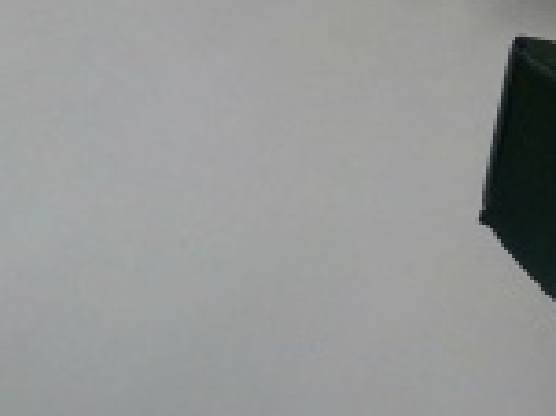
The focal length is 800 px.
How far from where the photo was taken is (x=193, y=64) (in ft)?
1.140

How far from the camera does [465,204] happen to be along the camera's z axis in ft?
1.049

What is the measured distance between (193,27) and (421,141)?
0.116 meters

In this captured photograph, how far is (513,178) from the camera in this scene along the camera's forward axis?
106 millimetres

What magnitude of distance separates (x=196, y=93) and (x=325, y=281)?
10.4 cm

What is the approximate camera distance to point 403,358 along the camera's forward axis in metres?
0.265

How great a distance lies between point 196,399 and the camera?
0.239 m

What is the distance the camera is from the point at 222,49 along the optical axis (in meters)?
0.360

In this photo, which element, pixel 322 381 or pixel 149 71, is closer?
pixel 322 381

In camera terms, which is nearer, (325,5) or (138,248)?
(138,248)

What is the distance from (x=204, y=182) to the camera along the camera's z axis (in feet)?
0.981

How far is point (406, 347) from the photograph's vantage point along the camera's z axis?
0.880ft

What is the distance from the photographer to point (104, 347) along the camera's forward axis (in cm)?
24.2

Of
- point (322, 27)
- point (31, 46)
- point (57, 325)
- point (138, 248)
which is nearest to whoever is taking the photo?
point (57, 325)

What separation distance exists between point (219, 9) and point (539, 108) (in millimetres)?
301

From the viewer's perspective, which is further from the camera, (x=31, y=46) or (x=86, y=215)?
(x=31, y=46)

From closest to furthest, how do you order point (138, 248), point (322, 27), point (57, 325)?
point (57, 325) < point (138, 248) < point (322, 27)

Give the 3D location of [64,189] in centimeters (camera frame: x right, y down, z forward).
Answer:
(-7.7, -0.6, 28.2)

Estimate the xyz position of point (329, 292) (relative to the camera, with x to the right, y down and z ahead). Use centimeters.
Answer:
(1.6, 2.8, 27.7)

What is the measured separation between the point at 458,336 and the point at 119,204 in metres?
0.122

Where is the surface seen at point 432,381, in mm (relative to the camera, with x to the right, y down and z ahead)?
(46, 52, 262)

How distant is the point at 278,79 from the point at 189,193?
8.4cm

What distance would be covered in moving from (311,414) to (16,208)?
0.119m
